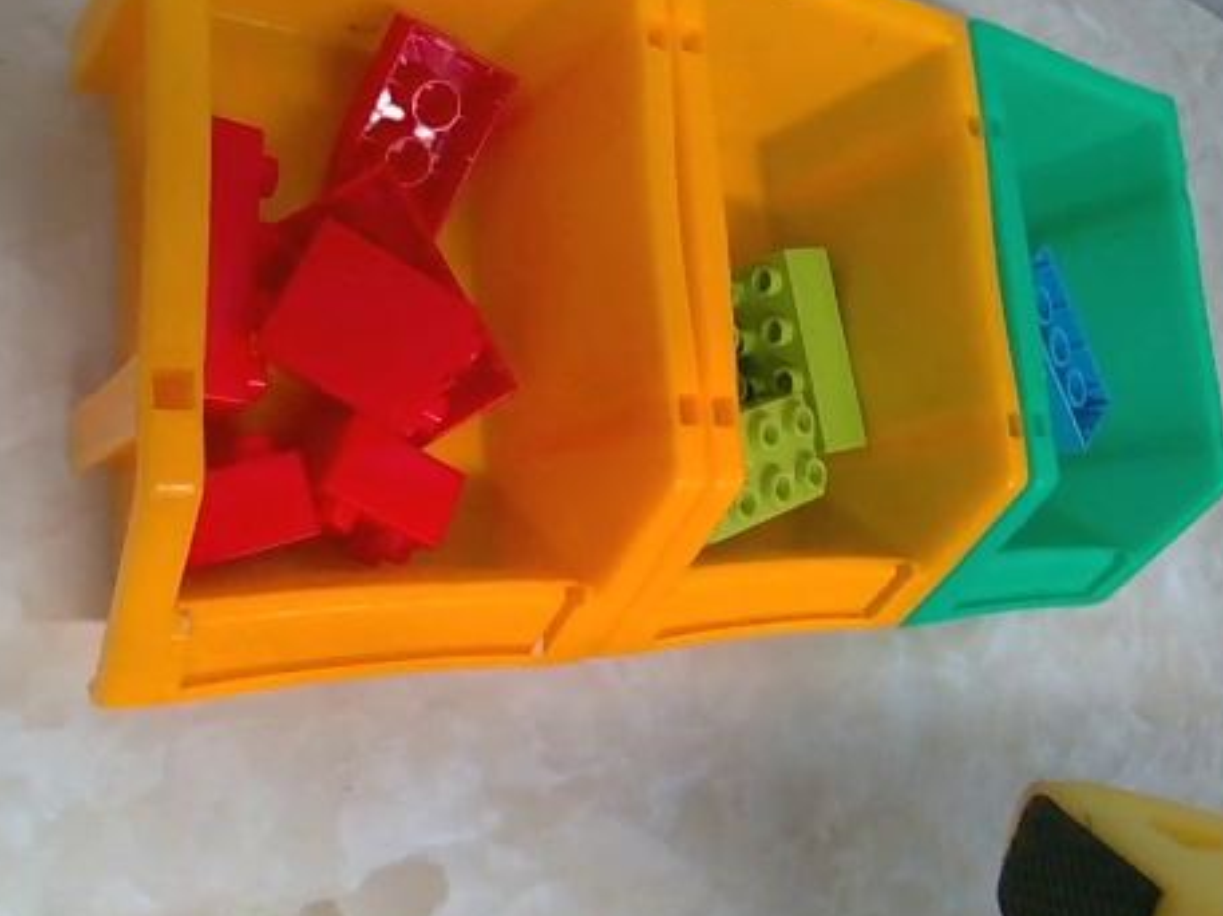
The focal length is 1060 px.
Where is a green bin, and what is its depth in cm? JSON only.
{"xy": [1136, 330], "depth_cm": 37.4}
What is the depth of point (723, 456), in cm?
23.3
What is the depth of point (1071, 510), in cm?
39.0
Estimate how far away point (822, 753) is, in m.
0.348
